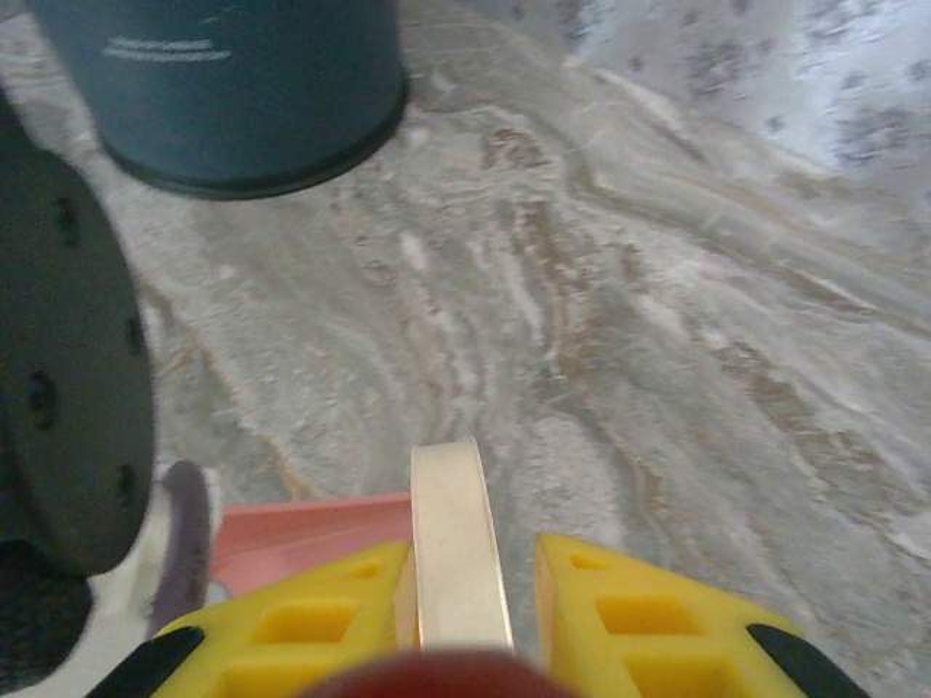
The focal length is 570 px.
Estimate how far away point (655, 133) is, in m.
0.43
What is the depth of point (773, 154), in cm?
41.8
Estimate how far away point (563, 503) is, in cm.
27.5
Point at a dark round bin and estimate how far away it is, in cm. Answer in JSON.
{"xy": [248, 98], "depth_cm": 32.2}
